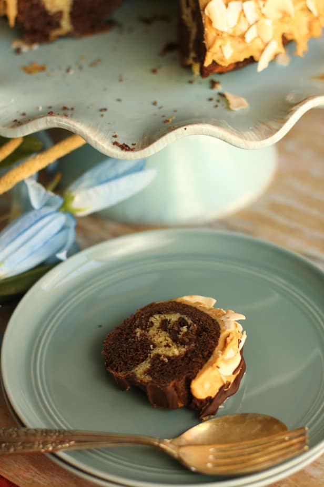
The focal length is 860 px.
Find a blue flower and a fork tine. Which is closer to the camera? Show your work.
Blue flower: pixel (106, 186), depth ~ 56.3 cm
Fork tine: pixel (255, 463), depth ~ 41.8 cm
Compare the depths: 41.8 < 56.3
Closer: fork tine
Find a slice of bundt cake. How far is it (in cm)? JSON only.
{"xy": [179, 353], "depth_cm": 46.5}
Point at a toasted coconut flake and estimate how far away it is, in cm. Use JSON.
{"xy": [267, 55], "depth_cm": 53.2}
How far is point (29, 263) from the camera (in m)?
0.536
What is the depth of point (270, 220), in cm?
63.1
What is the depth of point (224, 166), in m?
0.628
